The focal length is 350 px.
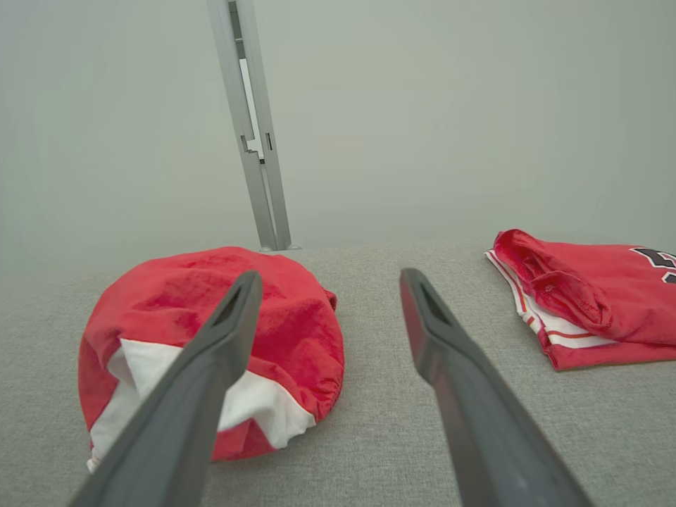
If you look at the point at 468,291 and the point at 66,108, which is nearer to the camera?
the point at 468,291

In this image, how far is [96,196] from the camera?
2.601ft

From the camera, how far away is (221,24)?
639 mm

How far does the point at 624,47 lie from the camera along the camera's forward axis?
0.648 metres

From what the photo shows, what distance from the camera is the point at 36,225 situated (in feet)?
2.711

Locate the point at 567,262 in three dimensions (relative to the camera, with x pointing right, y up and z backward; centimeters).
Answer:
(22.8, -0.9, -35.6)

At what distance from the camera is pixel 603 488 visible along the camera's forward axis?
7.95 inches

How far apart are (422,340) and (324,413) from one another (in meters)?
0.168

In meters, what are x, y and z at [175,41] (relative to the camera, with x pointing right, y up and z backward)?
(-0.317, 0.416, -0.650)

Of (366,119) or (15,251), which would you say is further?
(15,251)

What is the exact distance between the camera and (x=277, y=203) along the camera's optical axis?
798 millimetres

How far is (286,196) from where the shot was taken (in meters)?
0.789

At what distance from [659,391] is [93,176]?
3.270 ft

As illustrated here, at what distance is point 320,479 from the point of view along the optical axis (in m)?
0.215

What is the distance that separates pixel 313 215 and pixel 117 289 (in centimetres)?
61.6

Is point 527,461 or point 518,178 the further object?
point 518,178

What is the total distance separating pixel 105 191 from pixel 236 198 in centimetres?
31.9
